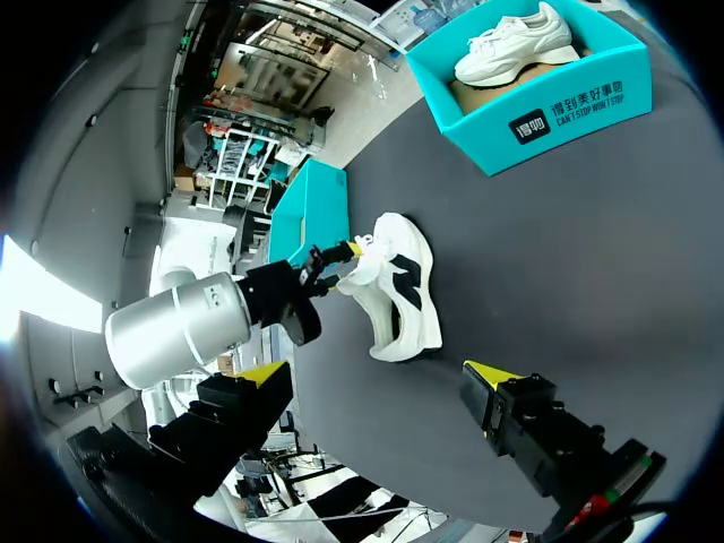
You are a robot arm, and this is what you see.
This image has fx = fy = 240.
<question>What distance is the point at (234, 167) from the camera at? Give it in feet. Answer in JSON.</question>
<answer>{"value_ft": 10.1}</answer>
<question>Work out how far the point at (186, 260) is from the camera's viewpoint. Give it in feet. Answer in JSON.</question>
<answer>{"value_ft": 11.0}</answer>
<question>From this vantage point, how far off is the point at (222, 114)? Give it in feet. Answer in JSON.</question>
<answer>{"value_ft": 6.7}</answer>
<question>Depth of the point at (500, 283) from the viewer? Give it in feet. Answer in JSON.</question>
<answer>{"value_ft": 1.1}</answer>
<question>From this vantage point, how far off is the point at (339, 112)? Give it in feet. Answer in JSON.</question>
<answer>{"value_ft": 8.9}</answer>
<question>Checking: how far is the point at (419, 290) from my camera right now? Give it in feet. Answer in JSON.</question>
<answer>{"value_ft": 1.3}</answer>
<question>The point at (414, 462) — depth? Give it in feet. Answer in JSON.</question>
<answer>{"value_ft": 1.3}</answer>
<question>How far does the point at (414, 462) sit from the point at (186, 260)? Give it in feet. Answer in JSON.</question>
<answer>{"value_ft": 15.6}</answer>
